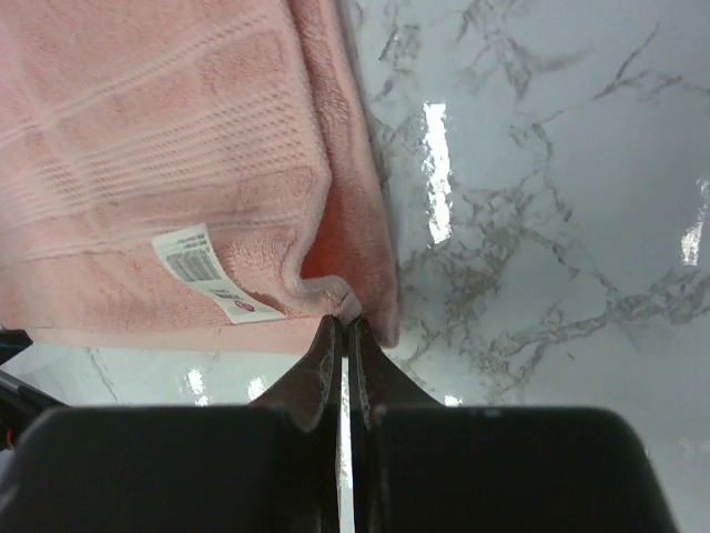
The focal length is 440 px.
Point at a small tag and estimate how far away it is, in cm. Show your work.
Location: (185, 252)
Edges: (173, 232), (249, 321)
Apparent size = sqrt((249 - 173)**2 + (321 - 232)**2) = 117 px
Actual size ~ 4.9 cm
Depth = focal length * actual size / apparent size = 440 * 4.9 / 117 = 18.4 cm
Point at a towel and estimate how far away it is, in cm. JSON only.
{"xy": [156, 117], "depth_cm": 17.5}
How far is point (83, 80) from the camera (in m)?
0.193
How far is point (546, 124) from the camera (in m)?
0.107
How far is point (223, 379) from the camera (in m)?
0.225
